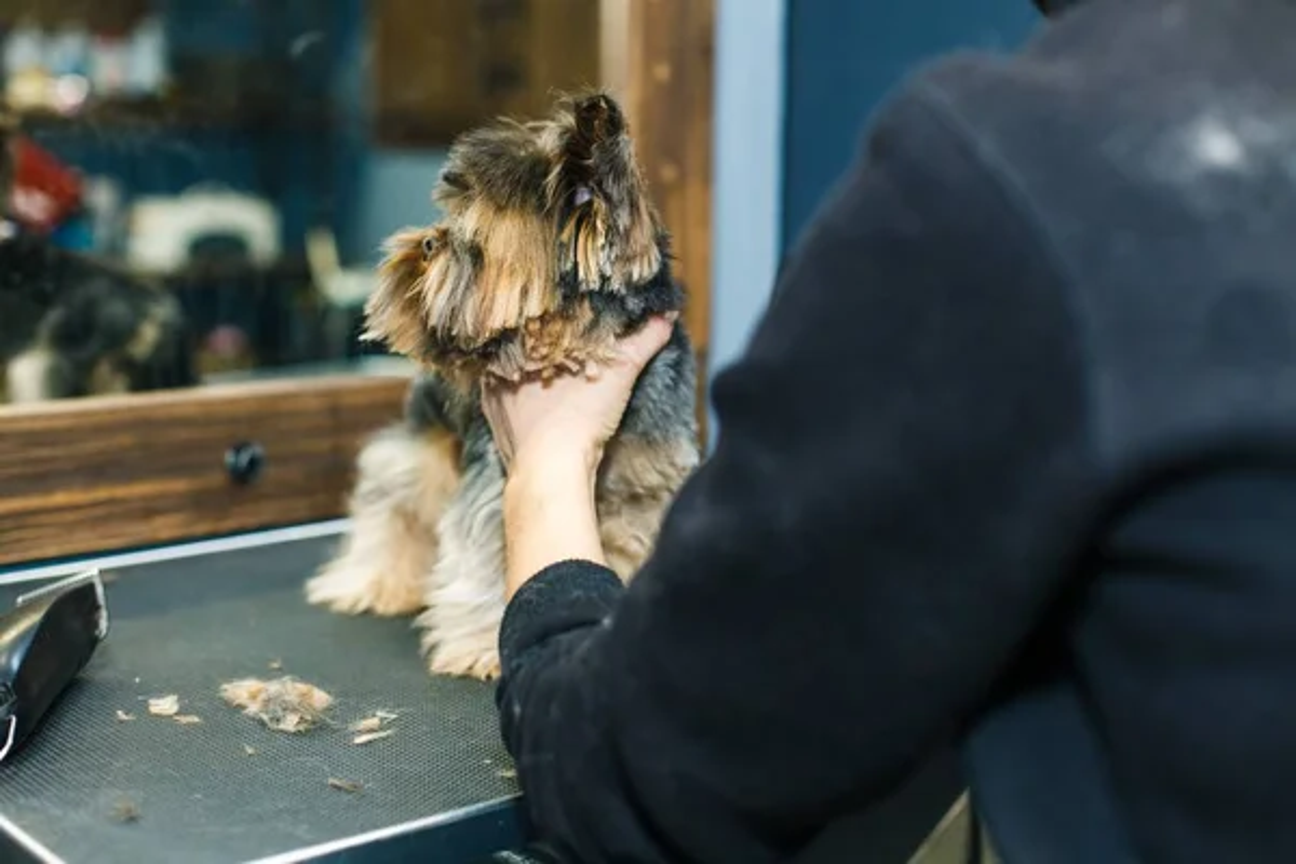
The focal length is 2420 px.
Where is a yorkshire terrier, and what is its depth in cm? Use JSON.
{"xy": [515, 322], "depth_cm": 128.6}
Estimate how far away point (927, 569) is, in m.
0.917
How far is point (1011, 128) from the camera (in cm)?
90.5
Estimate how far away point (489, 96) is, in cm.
184.7
